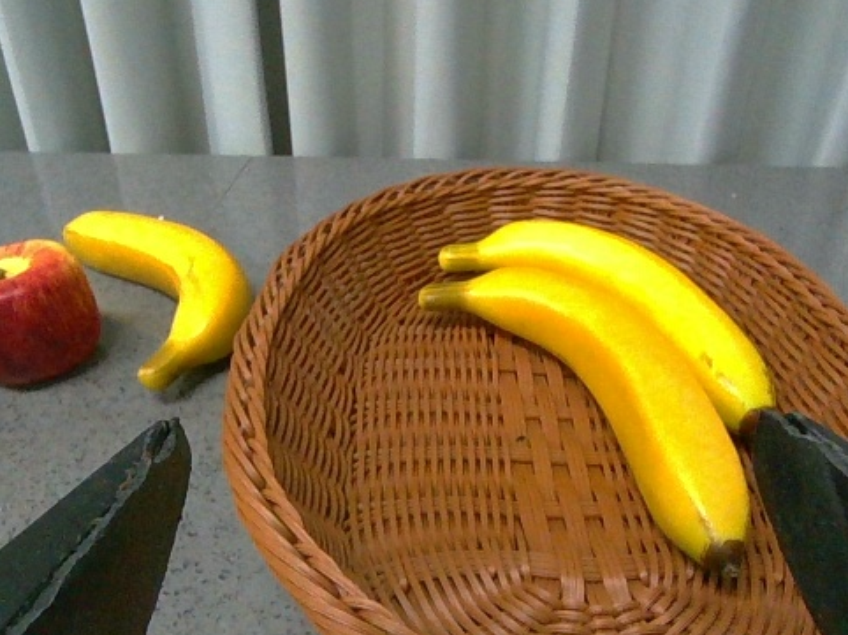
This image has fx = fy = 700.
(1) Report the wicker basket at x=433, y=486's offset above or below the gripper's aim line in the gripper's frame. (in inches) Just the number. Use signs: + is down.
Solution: 5.7
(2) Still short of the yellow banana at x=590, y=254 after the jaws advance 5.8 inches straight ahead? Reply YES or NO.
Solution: YES.
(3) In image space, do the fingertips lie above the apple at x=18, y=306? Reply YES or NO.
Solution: NO.
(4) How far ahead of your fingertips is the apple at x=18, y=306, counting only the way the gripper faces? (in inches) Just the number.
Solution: 8.0
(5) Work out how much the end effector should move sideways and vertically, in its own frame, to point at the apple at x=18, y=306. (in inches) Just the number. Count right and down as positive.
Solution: [-7.3, 4.3]
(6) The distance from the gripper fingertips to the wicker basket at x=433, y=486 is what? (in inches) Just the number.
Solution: 7.6
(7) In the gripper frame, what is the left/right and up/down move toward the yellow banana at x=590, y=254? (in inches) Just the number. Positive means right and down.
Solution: [3.8, 4.3]
